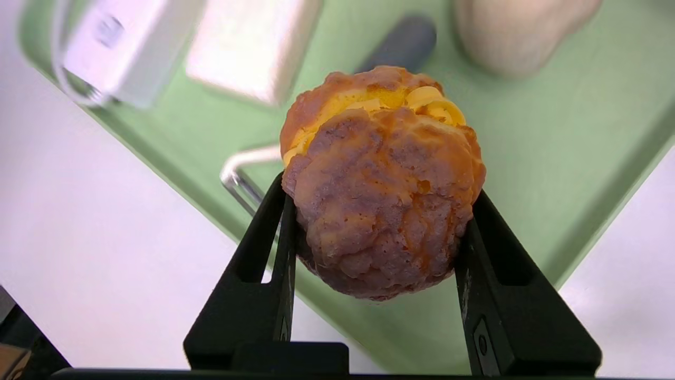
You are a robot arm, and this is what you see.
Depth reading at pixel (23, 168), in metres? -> Approx. 0.24 meters.
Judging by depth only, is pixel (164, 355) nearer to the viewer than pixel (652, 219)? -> No.
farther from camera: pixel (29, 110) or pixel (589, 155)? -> Pixel (29, 110).
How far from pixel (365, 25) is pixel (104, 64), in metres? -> Approx. 0.16 meters.
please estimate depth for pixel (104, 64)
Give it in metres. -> Approx. 0.21 meters.
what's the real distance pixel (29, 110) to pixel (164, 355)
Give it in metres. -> Approx. 0.20 meters.
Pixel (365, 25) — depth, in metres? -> Approx. 0.21 meters.
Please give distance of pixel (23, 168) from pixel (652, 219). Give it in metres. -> Approx. 0.39 meters.
